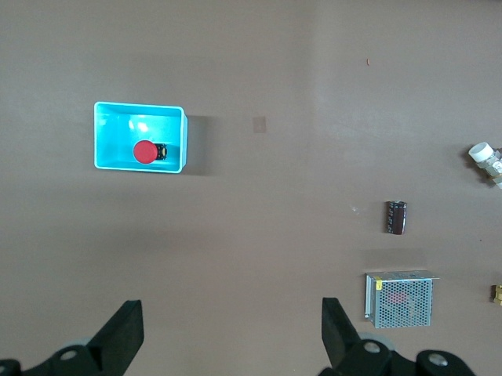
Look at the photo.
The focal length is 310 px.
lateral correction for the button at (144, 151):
left
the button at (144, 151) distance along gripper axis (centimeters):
33.5
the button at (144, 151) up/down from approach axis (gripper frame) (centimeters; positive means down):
-9.8
